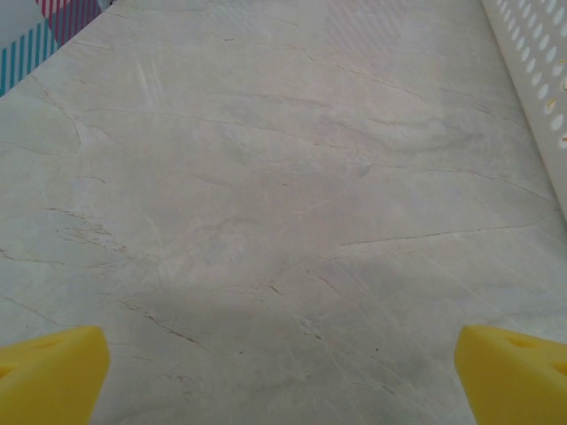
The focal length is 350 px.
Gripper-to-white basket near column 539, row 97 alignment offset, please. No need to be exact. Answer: 16 cm to the right; 4 cm up
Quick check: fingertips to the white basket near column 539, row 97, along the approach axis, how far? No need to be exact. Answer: ~15 cm
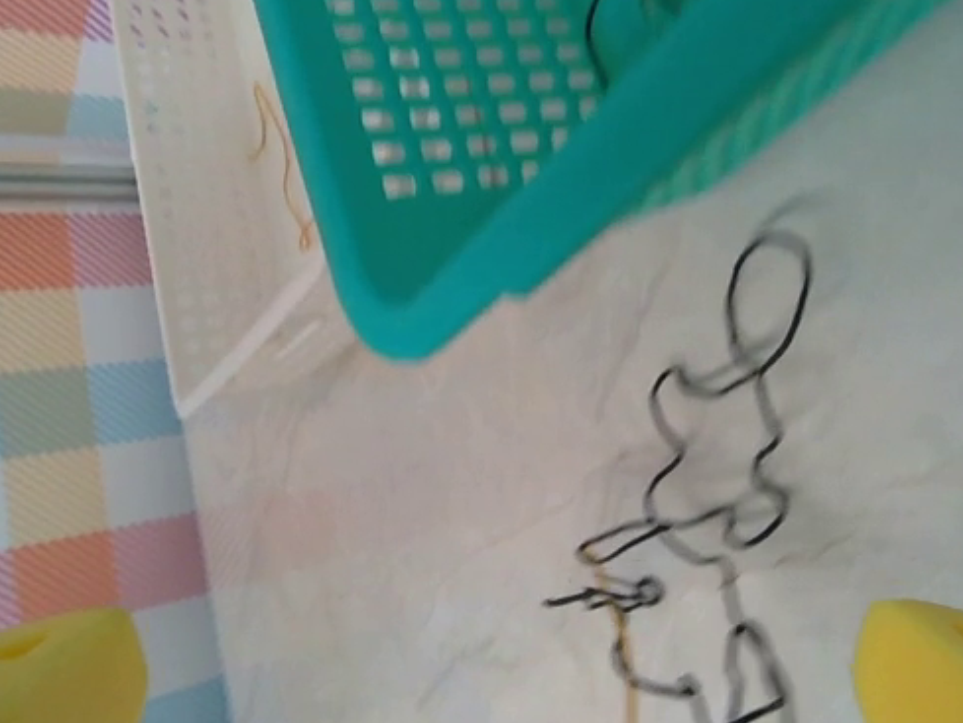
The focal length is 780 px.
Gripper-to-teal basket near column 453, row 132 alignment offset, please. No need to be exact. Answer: 1 cm to the left; 3 cm up
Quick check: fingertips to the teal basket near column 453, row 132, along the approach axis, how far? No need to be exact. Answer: ~15 cm
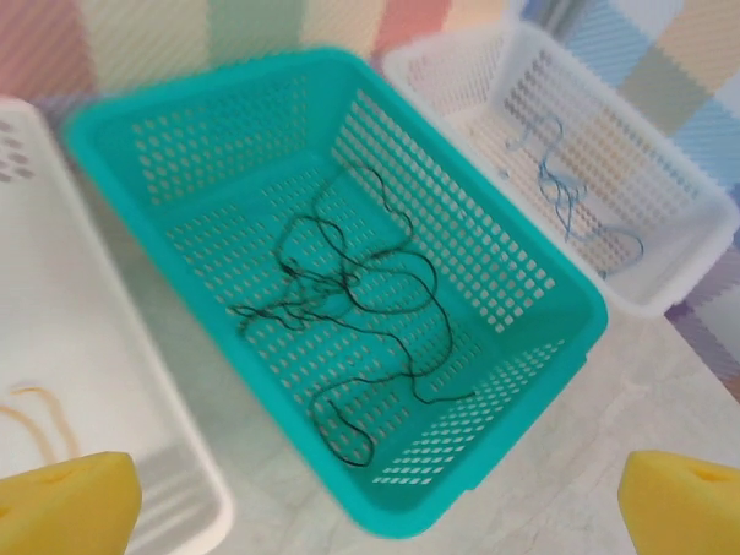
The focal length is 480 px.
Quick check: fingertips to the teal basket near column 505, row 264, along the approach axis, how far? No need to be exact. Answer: ~32 cm
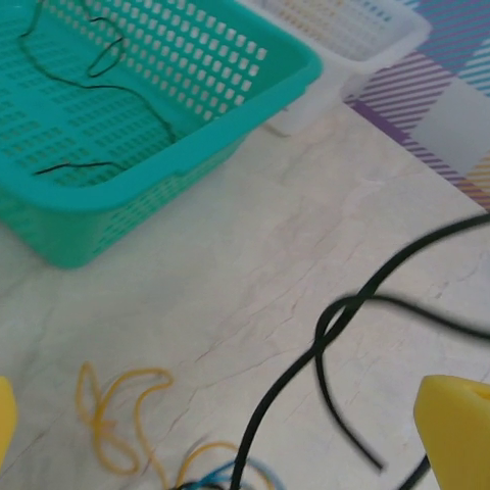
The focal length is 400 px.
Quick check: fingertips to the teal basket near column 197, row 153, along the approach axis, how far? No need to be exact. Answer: ~12 cm
